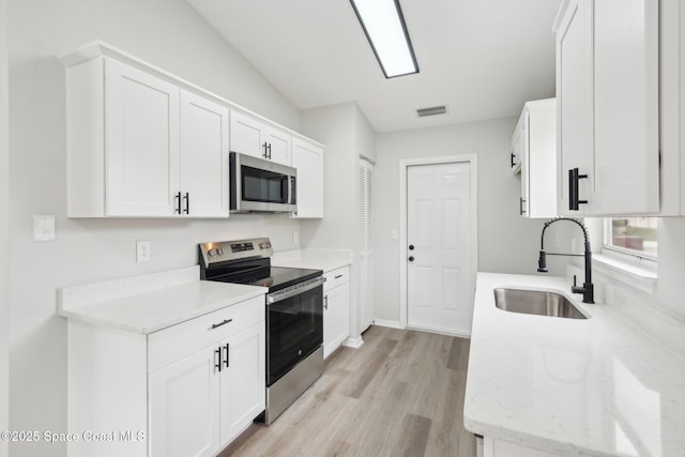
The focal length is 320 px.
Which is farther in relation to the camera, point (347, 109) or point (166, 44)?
point (347, 109)

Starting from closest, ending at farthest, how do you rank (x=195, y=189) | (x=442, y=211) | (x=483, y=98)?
1. (x=195, y=189)
2. (x=483, y=98)
3. (x=442, y=211)

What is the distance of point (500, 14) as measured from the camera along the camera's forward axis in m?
2.19

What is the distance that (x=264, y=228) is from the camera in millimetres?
3076

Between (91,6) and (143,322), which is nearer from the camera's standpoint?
(143,322)

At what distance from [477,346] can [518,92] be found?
2810 millimetres

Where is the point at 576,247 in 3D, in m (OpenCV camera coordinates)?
(1.95, 0.16, 2.64)

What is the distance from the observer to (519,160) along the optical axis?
2.56 metres

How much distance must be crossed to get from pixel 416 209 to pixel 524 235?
122 centimetres

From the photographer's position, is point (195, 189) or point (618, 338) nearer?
point (618, 338)

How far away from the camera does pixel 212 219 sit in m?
2.48

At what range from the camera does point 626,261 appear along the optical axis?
1929 mm

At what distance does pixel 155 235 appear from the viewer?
205 cm

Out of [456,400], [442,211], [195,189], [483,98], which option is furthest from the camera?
[442,211]

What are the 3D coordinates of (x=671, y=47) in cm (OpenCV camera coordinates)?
(68, -37, 66)

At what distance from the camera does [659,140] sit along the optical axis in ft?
2.22

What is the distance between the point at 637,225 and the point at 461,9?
179 cm

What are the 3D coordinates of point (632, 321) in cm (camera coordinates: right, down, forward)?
(135, 44, 148)

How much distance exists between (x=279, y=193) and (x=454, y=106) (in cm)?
209

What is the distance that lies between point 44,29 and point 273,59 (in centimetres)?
166

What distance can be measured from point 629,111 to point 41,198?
7.57 ft

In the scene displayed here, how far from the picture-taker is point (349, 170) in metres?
3.44

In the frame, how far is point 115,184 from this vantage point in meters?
1.57
